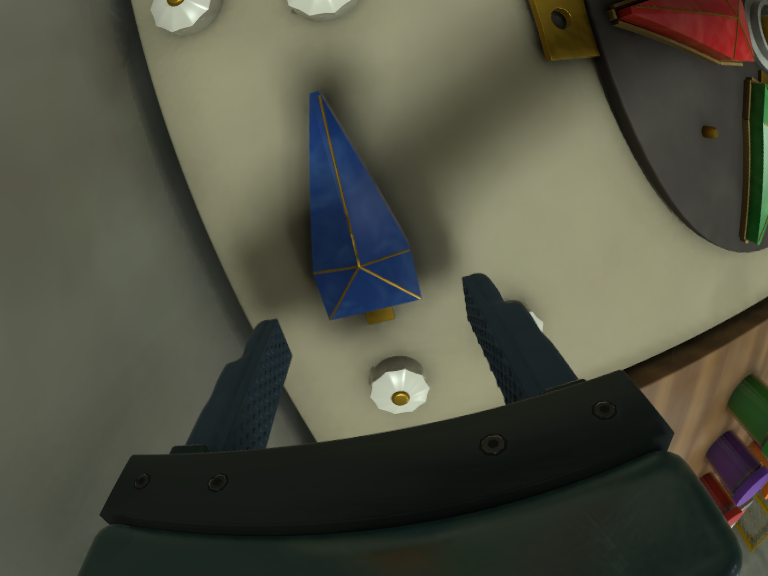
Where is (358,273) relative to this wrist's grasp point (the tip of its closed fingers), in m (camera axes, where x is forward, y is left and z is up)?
(0.021, 0.007, 0.019)

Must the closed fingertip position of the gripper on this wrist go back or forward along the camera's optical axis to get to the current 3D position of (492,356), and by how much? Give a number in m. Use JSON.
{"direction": "back", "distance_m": 0.041}

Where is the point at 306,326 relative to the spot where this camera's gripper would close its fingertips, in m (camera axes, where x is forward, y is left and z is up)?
(0.064, 0.041, -0.010)

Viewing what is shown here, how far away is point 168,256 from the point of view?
6.57 inches

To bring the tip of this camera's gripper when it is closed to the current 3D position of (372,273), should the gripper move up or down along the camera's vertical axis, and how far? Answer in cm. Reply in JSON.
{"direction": "up", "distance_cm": 1.9}

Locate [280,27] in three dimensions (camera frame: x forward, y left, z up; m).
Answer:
(0.147, 0.051, 0.129)

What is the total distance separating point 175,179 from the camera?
0.19m

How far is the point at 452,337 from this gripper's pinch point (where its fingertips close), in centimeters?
8.7

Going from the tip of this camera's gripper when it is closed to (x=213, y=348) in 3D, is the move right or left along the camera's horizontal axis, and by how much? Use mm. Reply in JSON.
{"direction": "left", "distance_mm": 89}

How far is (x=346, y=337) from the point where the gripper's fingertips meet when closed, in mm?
73

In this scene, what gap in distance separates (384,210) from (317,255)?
39 mm

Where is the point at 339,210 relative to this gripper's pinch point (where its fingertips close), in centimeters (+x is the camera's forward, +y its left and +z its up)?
(1.1, 1.5, 4.7)

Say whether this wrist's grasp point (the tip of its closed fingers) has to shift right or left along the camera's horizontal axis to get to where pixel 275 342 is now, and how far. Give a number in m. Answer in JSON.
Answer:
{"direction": "left", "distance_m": 0.038}

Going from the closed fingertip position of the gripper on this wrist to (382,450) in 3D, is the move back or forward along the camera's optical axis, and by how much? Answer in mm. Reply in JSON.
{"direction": "back", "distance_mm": 92}

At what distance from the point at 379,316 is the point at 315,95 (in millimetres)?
123

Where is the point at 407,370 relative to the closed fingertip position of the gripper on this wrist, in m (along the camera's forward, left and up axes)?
(0.062, -0.018, -0.036)

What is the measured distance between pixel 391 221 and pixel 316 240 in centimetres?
3.7

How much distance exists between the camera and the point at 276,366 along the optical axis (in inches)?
5.32

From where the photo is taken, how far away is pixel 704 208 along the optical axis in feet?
0.58

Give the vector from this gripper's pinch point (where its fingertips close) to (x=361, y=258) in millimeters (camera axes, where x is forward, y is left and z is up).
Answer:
(17, 6, 26)
